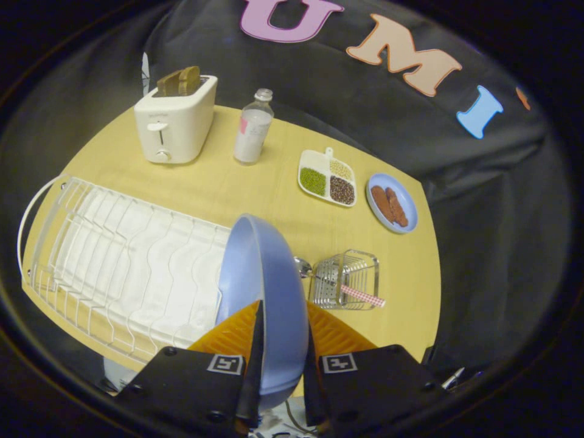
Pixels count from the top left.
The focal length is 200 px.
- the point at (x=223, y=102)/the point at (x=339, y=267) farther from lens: The point at (x=223, y=102).
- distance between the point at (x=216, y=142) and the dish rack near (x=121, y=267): 39.2 cm.
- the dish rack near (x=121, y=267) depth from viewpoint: 23.7 cm.
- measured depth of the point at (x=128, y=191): 30.5 cm.
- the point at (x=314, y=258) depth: 38.2 cm.
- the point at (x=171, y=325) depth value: 22.7 cm.
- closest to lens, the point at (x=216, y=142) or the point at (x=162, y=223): The point at (x=162, y=223).
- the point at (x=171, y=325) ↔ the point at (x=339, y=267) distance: 28.7 cm.
